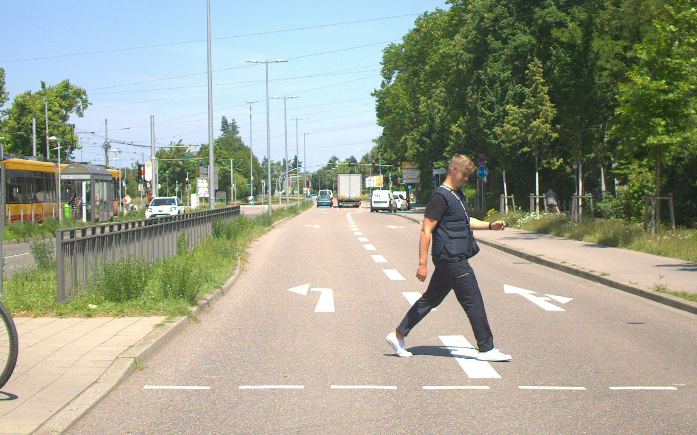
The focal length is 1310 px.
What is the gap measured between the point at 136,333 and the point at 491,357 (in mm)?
3585

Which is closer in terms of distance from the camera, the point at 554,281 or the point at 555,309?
the point at 555,309

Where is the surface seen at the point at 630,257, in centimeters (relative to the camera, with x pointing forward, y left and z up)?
(2712, -585, -82)

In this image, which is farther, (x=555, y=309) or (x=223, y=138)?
(x=223, y=138)

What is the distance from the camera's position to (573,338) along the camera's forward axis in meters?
13.5

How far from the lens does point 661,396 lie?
9707mm

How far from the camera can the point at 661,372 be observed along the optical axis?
11.0 m

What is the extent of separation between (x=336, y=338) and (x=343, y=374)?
2.57m

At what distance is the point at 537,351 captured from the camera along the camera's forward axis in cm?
1249

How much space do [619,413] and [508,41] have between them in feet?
170

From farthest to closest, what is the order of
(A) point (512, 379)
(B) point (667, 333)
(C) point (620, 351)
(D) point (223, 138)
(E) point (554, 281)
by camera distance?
(D) point (223, 138) → (E) point (554, 281) → (B) point (667, 333) → (C) point (620, 351) → (A) point (512, 379)

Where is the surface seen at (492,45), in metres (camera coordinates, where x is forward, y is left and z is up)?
(62.85, -6.93, 8.22)

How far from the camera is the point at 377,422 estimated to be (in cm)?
857

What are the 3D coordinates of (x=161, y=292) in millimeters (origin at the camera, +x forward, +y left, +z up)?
(17589, 2508, -1003)

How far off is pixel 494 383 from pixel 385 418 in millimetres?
1805

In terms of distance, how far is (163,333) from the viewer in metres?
12.9

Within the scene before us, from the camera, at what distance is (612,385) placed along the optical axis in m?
10.2

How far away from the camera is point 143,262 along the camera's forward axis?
18.9 m

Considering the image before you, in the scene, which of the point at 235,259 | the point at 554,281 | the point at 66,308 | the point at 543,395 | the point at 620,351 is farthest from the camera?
the point at 235,259

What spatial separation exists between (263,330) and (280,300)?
3853 mm

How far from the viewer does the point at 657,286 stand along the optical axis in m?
19.5

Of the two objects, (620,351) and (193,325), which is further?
(193,325)

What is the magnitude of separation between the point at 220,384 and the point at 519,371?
2534 mm
